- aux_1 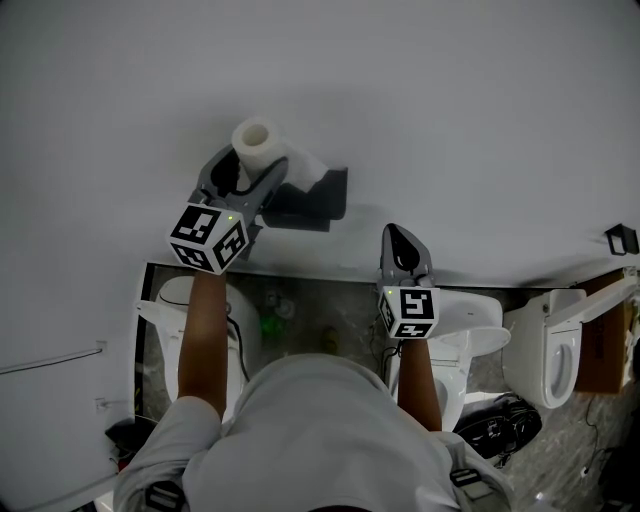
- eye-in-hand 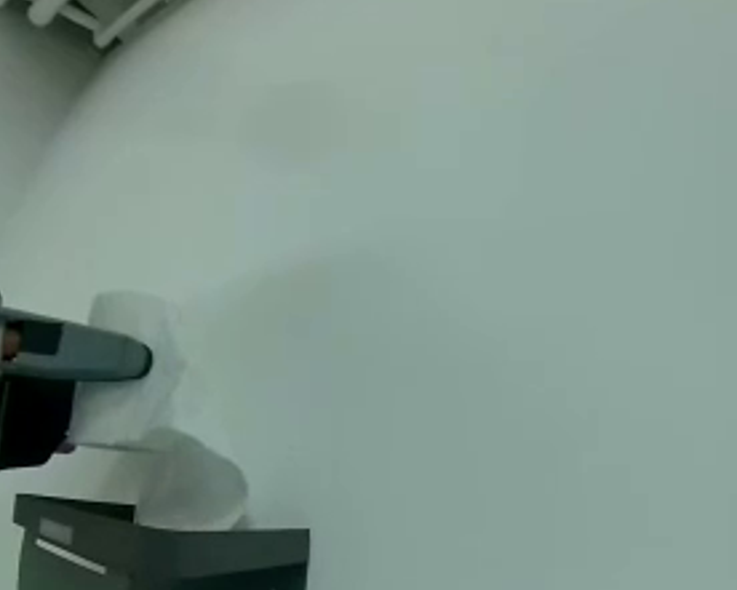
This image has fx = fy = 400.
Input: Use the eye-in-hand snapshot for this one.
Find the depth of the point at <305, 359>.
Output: 289 mm
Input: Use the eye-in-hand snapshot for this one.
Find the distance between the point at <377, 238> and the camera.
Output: 315 mm
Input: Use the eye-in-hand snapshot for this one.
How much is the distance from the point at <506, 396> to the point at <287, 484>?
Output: 154 mm
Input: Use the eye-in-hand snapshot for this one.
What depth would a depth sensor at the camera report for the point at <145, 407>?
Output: 225 mm
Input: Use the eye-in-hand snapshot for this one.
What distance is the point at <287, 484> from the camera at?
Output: 246 mm
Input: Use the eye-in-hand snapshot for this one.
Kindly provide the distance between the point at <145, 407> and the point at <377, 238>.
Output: 200 mm
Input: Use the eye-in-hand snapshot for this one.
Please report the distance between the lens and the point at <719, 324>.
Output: 189 mm
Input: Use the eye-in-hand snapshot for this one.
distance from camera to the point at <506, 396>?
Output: 219 mm
